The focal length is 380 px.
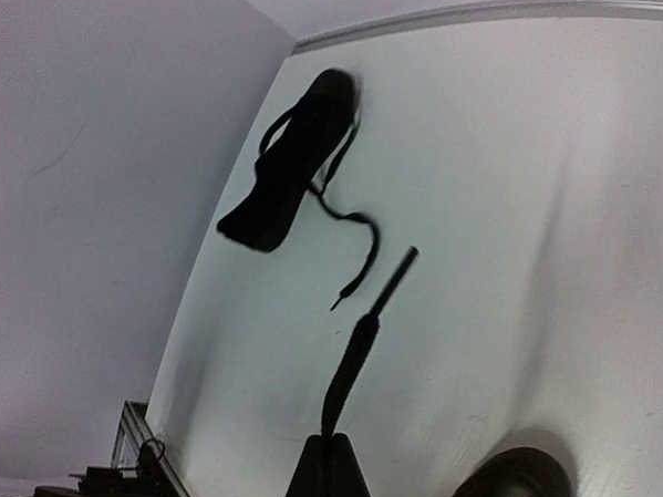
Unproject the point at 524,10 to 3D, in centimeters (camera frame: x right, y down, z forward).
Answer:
(21.1, -26.2, 32.7)

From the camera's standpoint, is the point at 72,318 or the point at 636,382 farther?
the point at 72,318

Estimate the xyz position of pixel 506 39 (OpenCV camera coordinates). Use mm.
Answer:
(181, -217, 327)

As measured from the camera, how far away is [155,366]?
0.617 meters

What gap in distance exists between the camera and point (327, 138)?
44.4cm

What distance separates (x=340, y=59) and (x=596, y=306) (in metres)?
0.459

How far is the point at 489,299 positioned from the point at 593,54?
9.62 inches

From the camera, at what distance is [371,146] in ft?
1.348

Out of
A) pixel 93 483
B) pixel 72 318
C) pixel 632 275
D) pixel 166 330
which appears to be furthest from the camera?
pixel 166 330

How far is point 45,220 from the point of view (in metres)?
0.449

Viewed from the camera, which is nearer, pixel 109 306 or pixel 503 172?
pixel 503 172

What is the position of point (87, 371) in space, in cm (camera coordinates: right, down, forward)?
(-41.2, 20.6, 53.2)

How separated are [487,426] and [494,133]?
0.246 meters

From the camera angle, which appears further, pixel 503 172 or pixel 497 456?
pixel 503 172

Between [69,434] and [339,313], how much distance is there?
572 millimetres

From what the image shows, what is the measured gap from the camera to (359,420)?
1.039ft

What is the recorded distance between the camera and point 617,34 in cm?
24.3

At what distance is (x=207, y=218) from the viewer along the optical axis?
62.5cm

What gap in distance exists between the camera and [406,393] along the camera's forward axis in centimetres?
29.6

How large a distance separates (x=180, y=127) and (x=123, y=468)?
0.614 metres

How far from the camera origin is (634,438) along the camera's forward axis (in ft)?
0.558

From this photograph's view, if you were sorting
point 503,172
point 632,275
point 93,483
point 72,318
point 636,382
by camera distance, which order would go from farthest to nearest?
1. point 72,318
2. point 93,483
3. point 503,172
4. point 632,275
5. point 636,382

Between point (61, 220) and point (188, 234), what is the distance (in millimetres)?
215
